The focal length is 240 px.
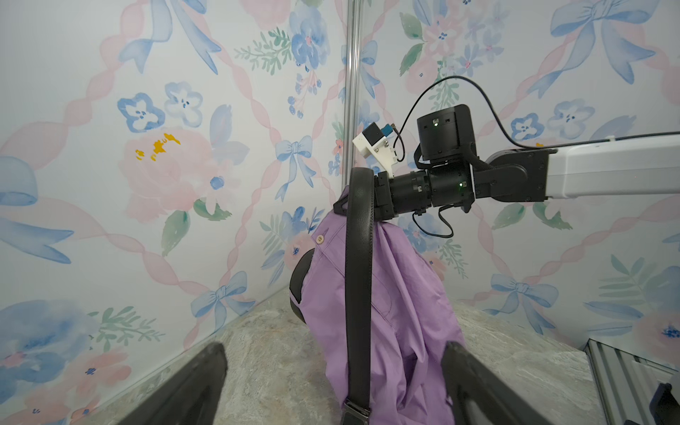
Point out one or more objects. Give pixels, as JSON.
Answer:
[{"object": "belt", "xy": [358, 294]}]

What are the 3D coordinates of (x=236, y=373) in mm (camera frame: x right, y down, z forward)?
(-199, 295, 477)

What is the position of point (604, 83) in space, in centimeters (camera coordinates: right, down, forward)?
(53.4, -24.8, 47.1)

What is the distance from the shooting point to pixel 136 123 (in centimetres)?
39.6

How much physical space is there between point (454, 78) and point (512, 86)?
0.440ft

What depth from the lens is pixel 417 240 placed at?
0.808m

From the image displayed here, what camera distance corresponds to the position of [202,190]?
0.502m

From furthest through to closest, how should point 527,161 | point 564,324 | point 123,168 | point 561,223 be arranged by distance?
1. point 564,324
2. point 561,223
3. point 123,168
4. point 527,161

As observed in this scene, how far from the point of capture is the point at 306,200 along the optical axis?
768 mm

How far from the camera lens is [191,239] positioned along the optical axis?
50.5 centimetres

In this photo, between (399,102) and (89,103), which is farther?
(399,102)

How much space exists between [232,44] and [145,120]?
8.98 inches

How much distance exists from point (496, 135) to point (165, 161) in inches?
29.38

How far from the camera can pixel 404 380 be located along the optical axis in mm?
300

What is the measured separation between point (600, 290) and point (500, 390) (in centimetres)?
75.7

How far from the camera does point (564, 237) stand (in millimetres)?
568

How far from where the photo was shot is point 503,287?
677 mm

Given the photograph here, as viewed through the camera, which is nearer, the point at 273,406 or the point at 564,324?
the point at 273,406
